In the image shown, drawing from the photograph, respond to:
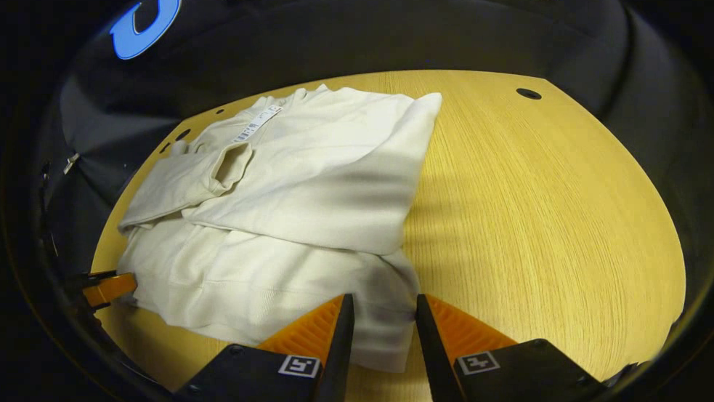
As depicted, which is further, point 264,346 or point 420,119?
point 420,119

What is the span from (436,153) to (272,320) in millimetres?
249

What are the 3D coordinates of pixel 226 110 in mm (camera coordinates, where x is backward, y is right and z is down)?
(-522, -363, -277)

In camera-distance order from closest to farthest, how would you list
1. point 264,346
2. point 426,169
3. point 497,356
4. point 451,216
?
point 497,356 → point 264,346 → point 451,216 → point 426,169

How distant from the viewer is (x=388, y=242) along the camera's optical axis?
0.159 meters

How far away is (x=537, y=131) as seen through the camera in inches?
9.73

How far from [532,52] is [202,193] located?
2.382 feet

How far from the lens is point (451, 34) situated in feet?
1.118

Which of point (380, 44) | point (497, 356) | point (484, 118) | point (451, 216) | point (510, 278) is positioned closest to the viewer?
point (497, 356)

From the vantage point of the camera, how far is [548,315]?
112 mm

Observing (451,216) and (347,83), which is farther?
(347,83)

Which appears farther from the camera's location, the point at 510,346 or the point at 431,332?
the point at 431,332

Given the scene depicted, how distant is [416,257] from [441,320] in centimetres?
7.7

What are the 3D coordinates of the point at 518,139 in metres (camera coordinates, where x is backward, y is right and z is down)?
(-0.244, 0.212, -0.093)

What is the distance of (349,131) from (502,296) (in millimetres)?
246

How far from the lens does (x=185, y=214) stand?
9.46 inches

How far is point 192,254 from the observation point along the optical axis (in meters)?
0.190

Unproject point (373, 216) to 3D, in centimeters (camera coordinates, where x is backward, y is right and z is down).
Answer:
(-16.5, 1.2, 1.3)

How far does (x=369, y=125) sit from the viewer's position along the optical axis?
0.271 m

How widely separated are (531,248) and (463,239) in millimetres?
65

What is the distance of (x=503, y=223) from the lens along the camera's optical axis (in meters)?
0.177

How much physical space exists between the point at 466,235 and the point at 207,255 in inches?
9.66

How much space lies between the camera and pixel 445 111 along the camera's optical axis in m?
0.311
